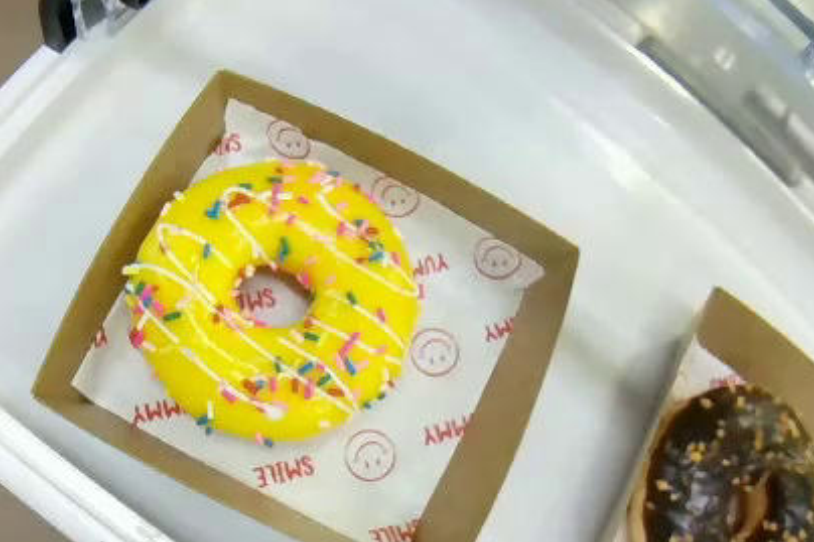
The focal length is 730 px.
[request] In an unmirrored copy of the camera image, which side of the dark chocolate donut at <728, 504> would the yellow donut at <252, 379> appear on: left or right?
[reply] left
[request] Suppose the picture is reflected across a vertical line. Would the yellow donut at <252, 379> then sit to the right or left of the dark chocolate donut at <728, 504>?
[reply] right
